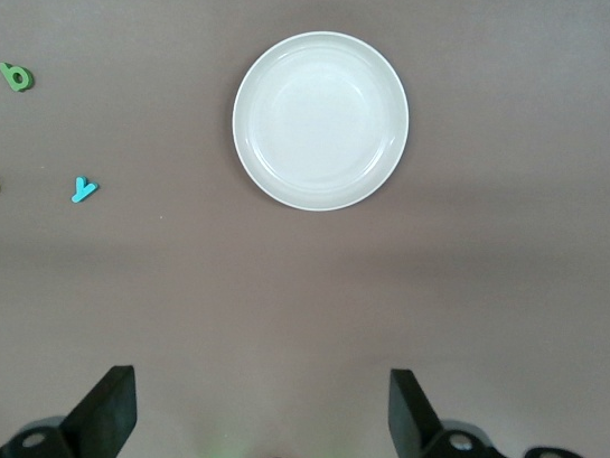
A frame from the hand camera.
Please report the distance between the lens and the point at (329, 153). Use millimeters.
Approx. 515mm.

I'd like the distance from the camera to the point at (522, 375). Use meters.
Approx. 0.631m.

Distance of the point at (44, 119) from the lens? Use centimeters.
Approx. 49.2cm.

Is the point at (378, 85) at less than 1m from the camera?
Yes.

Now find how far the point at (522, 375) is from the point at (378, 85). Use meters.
Approx. 0.462m.

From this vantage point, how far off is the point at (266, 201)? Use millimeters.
Approx. 535mm.

